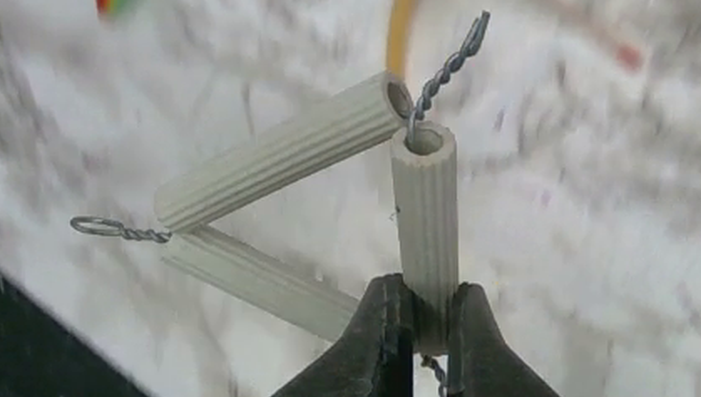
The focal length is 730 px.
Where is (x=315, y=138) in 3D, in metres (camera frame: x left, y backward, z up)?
(0.005, -0.126, 0.010)

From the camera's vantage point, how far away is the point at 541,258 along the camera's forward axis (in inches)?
12.46

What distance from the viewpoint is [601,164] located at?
0.307 meters

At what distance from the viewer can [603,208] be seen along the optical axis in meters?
0.308

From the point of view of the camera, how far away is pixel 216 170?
139 mm

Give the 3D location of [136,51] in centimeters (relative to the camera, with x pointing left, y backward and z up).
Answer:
(10.1, -36.9, 7.1)

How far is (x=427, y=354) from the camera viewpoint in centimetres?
10.1

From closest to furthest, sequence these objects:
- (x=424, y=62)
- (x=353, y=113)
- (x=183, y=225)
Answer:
(x=353, y=113) → (x=183, y=225) → (x=424, y=62)

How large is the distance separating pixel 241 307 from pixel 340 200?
72 millimetres

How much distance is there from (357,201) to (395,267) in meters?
0.035

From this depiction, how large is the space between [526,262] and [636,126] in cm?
7.7

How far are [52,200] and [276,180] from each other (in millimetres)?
285

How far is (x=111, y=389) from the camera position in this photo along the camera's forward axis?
0.382m

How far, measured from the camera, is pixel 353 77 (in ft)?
1.109

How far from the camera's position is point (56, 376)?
1.282 feet

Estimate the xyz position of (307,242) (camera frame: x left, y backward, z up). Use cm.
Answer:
(1.9, -34.8, -2.0)

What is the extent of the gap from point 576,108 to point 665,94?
0.038 meters

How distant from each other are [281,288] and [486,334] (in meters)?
0.054

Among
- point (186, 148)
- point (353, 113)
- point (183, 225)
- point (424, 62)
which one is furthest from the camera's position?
point (186, 148)

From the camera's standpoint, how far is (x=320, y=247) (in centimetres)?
34.7

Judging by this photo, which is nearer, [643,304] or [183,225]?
[183,225]

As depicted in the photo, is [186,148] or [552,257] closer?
[552,257]

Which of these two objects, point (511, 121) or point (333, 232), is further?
point (333, 232)
